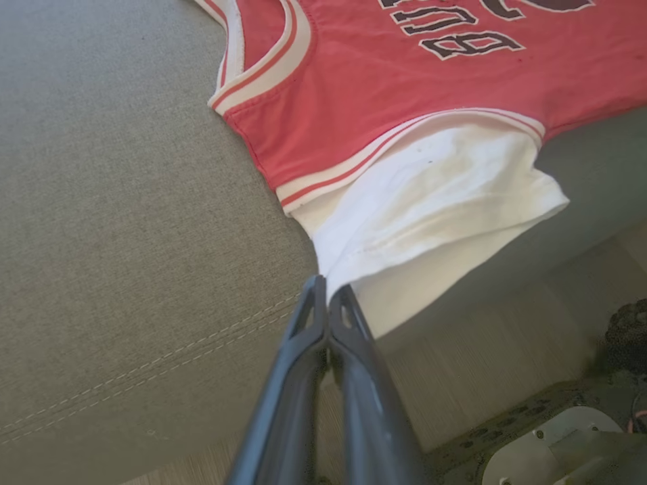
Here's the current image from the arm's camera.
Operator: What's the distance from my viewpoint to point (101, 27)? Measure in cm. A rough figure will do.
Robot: Maybe 24 cm.
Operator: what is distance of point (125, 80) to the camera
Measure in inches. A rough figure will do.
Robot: That's 9 in.
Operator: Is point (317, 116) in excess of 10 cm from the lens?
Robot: Yes.
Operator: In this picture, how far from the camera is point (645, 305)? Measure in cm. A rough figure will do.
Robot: That's 42 cm.
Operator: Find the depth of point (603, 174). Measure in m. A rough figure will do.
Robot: Roughly 0.24 m from the viewpoint.
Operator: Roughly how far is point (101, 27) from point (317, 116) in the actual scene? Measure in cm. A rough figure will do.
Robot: Approximately 18 cm.
